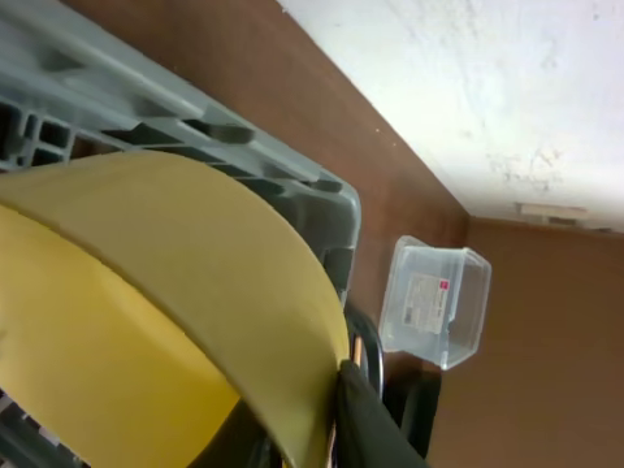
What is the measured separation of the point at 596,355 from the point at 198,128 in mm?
1122

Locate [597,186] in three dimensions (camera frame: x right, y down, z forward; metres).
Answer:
(0.464, -0.077, 0.682)

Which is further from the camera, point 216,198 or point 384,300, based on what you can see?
point 384,300

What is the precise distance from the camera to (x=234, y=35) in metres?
0.31

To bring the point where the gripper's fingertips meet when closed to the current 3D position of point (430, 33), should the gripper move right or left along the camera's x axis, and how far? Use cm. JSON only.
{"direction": "right", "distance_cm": 10.1}

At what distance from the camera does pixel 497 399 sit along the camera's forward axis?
1065 millimetres

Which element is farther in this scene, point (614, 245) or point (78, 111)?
point (614, 245)

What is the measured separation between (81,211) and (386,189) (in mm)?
553

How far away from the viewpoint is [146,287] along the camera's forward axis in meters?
0.06

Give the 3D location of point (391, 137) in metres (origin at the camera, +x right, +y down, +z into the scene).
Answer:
(0.111, -0.135, 0.587)

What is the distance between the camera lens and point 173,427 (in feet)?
0.47

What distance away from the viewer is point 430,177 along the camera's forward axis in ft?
2.51

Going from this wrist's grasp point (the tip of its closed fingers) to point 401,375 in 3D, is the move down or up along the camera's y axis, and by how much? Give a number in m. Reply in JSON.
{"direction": "down", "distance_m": 0.227}

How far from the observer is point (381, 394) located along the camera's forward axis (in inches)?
25.69

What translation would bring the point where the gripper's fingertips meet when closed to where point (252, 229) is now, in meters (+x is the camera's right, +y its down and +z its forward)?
(-0.011, -0.035, -0.006)

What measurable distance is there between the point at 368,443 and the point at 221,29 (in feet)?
1.00

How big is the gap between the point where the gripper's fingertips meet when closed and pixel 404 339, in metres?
0.60

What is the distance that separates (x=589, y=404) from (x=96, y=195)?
119.9 cm

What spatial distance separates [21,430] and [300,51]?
34.4 cm

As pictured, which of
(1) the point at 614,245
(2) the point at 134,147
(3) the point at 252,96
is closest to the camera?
(2) the point at 134,147

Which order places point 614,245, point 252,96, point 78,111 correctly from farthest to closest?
point 614,245, point 252,96, point 78,111

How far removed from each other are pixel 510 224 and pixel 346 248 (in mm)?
981

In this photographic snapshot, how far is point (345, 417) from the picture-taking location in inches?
2.96

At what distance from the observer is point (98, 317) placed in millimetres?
143

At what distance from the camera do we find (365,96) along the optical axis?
0.50m

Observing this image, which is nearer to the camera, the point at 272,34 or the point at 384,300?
the point at 272,34

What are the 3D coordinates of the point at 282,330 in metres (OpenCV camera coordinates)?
(-0.006, 0.018, 0.080)
